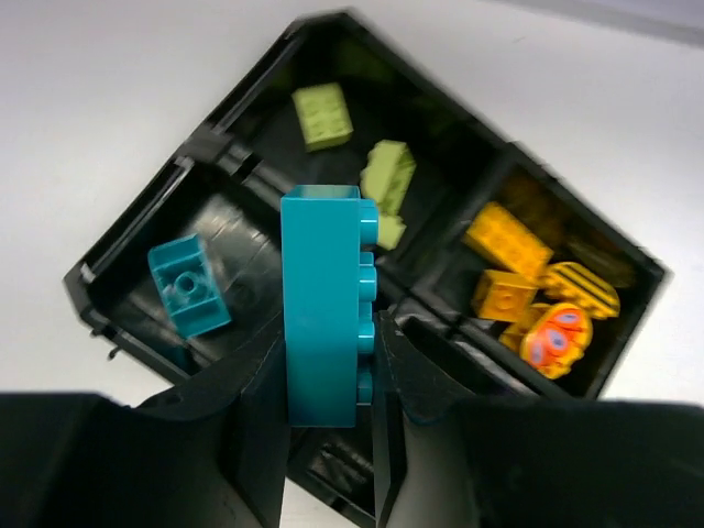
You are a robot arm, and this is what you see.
(1) Would it be false to say the small teal plastic brick at column 179, row 264 is to the right of the lime green brick at column 321, row 109 from the camera's view?
Solution: yes
(2) From the camera's view, which side of the small teal plastic brick at column 179, row 264 should I push, right or left, to slide it away from the lime green brick at column 321, row 109?
Solution: right
(3) Suppose a haze effect is added that grows stronger toward the top of the picture; which of the small teal plastic brick at column 179, row 264 or the lime green brick at column 321, row 109 looks hazier?
Solution: the lime green brick
(4) Suppose you tipped the photo onto its side so its top edge faced right. Which of the small teal plastic brick at column 179, row 264 or the lime green brick at column 321, row 109 would sit nearer the right edge?
Solution: the lime green brick
